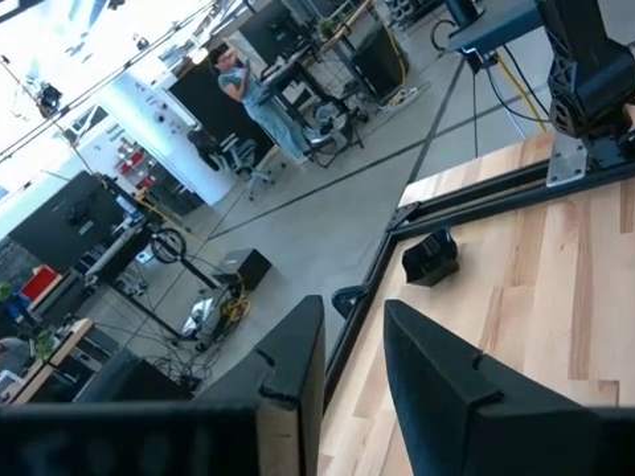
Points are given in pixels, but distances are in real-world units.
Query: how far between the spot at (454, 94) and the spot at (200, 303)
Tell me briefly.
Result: Best guess: 264 centimetres.
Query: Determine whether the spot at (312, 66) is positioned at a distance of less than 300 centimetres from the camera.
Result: nope
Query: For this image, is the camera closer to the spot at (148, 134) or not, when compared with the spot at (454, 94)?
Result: nope
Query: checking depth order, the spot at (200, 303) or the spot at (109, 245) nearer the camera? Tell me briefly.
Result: The closer one is the spot at (109, 245).
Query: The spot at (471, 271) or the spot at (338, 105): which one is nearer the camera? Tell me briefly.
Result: It's the spot at (471, 271).
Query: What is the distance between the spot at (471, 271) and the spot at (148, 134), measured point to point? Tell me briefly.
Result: approx 494 centimetres
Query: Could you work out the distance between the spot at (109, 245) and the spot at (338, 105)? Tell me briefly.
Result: Looks like 252 centimetres.
